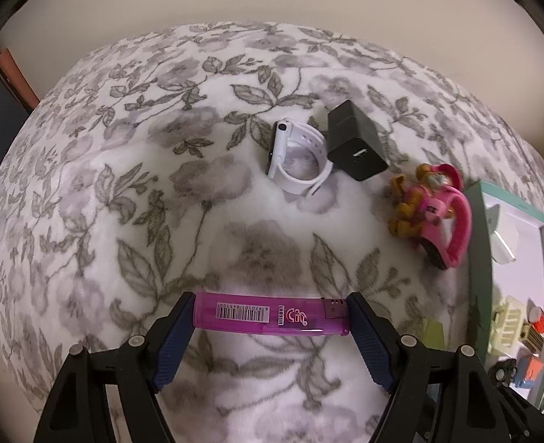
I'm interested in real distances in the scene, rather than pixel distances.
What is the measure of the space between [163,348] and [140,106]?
0.858ft

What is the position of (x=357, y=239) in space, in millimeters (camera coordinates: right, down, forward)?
(61, 12, 154)

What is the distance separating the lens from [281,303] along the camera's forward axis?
0.106 m

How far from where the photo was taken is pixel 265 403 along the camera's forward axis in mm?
115

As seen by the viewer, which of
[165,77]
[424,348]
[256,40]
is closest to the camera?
[424,348]

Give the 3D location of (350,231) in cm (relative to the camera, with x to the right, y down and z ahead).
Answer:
(5.6, 0.7, 15.6)

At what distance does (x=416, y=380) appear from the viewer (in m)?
0.047

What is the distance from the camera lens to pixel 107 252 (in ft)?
0.495

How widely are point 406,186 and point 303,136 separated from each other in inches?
3.66

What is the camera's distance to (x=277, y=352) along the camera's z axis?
0.128 m

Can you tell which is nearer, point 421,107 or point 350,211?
point 350,211

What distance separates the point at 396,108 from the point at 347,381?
0.867ft

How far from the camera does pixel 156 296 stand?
0.460 ft

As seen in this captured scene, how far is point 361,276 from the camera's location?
0.475 ft

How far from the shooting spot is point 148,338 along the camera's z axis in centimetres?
7.1

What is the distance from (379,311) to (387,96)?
22.8 cm

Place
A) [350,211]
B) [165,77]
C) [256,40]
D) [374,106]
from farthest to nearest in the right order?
1. [256,40]
2. [165,77]
3. [374,106]
4. [350,211]

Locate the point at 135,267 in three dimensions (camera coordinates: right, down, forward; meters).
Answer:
(-0.103, 0.033, 0.147)

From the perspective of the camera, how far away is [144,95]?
220 millimetres

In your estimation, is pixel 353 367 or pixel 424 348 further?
pixel 353 367

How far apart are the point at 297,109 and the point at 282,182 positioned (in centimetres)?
9.1

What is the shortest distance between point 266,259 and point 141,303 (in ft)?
0.322

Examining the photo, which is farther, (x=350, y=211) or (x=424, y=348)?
(x=350, y=211)
